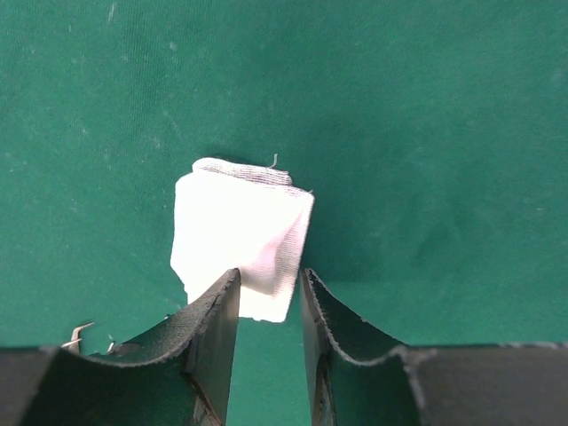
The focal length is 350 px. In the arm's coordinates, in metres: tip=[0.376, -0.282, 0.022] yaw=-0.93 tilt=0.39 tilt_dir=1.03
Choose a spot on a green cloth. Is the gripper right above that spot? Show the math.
Green cloth: at (419, 113)
Where the gripper would land: (270, 272)
Error right in the picture ≈ 0.050 m
Error up in the picture ≈ 0.069 m
Picture right, in the arm's axes = (cos(yaw), sin(yaw)) = (cos(-0.93), sin(-0.93)) = (0.598, -0.802)
Picture up, in the arm's axes = (-sin(yaw), cos(yaw)) = (0.802, 0.598)
Move = error right × picture right + error up × picture up = 0.050 × (0.598, -0.802) + 0.069 × (0.802, 0.598) = (0.085, 0.001) m
New position = tip + move = (0.376, -0.282) + (0.085, 0.001) = (0.461, -0.281) m
Length of the move = √(0.085² + 0.001²) = 0.085 m
Lined up (within 0.02 m)? 0.085 ≥ 0.02, so no
